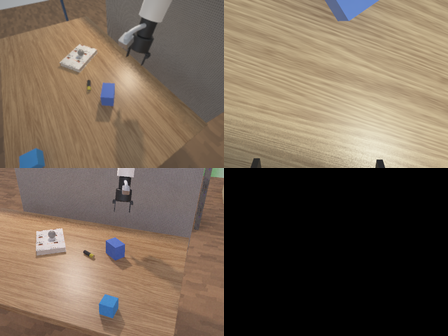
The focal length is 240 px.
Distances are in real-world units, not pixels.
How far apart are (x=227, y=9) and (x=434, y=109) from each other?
11.64 inches

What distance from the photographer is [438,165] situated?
36.1 centimetres

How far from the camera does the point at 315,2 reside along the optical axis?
27.8 centimetres

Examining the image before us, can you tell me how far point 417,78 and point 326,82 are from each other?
0.122 metres

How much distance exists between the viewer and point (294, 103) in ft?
1.005

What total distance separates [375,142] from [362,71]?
0.346 ft

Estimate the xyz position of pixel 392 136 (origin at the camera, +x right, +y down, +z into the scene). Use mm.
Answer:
(80, 74, 338)

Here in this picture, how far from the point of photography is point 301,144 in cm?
32.3

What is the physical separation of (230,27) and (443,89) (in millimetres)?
285

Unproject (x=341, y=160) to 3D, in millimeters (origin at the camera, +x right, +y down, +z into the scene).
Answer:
(8, 110, 338)

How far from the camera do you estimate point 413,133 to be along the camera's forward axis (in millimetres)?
342

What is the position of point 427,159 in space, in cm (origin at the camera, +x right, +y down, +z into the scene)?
(13.4, 11.2, 35.6)

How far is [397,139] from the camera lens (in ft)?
1.118

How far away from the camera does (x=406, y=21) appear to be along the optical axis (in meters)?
0.300

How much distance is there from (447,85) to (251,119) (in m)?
0.266

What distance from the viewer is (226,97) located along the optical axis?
0.292 metres

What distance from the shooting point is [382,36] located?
11.82 inches

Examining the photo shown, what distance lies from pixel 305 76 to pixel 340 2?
0.372ft
